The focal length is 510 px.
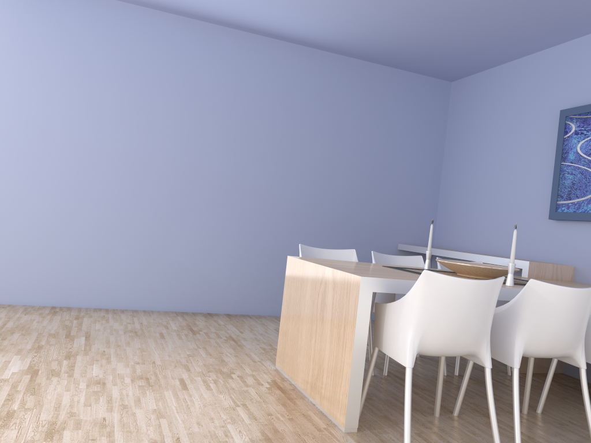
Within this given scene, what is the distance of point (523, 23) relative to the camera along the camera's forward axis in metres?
4.04

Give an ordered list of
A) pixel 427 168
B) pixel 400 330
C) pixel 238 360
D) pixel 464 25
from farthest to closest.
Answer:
pixel 427 168 → pixel 464 25 → pixel 238 360 → pixel 400 330

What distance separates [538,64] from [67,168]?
166 inches

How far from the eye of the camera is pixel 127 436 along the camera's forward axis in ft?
6.76

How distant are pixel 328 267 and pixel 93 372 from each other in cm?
141

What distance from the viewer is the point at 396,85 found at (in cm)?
547

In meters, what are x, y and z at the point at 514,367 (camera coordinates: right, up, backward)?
(1.03, -0.69, -2.41)

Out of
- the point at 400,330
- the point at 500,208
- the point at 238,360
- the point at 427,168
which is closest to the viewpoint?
the point at 400,330

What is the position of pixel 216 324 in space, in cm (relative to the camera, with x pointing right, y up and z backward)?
(-68, -88, -437)

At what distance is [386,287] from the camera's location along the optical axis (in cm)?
239

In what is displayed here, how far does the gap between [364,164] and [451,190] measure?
39.5 inches

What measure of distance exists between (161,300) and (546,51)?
409cm

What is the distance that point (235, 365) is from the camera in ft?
10.6

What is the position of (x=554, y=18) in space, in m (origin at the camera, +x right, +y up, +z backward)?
(1.97, 1.54, -3.89)

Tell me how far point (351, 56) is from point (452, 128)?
4.52ft

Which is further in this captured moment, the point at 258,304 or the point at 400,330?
the point at 258,304

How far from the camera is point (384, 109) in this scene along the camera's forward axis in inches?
214

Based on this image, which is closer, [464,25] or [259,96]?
[464,25]

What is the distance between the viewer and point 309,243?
517 centimetres

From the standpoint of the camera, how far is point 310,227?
5177 millimetres

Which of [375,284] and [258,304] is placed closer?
[375,284]

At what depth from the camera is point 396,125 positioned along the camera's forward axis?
5485mm

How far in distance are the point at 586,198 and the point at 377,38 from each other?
2233 mm
